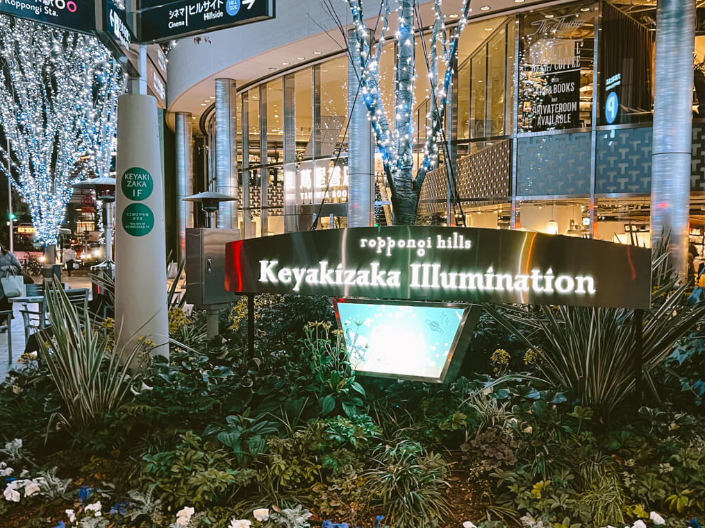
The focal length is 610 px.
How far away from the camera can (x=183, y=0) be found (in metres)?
5.19

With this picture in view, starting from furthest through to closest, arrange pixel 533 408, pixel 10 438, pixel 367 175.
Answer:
1. pixel 367 175
2. pixel 10 438
3. pixel 533 408

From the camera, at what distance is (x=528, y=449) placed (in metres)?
3.69

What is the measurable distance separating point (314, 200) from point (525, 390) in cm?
1302

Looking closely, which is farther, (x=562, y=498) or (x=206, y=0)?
(x=206, y=0)

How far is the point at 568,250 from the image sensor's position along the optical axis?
390 cm

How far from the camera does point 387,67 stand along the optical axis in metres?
15.5

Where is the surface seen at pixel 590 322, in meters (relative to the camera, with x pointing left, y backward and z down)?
(-1.68, -4.16, 0.41)

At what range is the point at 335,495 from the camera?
3530mm

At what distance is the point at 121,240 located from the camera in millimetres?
5709

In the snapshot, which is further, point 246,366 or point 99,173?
point 99,173

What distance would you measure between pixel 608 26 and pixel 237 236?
803cm

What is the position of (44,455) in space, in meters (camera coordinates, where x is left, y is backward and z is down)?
(2.19, -4.47, 1.37)

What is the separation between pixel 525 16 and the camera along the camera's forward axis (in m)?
12.2

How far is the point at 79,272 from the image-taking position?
97.5 ft

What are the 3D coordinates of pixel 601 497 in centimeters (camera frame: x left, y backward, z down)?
(-137, -324, 129)

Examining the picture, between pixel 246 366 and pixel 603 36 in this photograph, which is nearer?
pixel 246 366

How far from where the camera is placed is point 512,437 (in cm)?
378

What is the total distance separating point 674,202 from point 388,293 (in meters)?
7.21

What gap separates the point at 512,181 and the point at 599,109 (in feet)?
6.95

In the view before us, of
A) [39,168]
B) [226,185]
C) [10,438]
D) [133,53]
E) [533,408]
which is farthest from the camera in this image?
[39,168]

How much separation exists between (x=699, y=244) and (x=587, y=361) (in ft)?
25.8

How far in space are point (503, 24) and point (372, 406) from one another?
1058 centimetres
